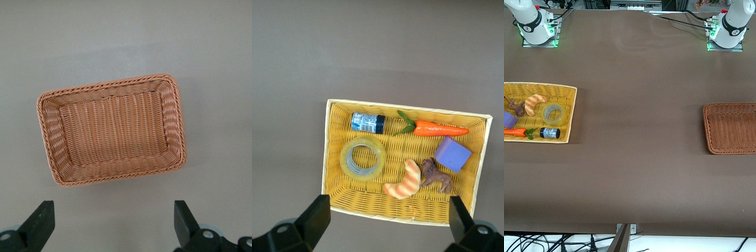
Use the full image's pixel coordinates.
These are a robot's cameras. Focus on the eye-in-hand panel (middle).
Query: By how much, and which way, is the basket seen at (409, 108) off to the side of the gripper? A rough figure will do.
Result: Right 2 cm
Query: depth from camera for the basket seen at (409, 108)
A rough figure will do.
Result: 40 cm
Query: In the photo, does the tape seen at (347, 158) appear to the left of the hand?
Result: Yes
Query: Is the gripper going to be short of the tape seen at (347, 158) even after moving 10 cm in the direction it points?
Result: Yes
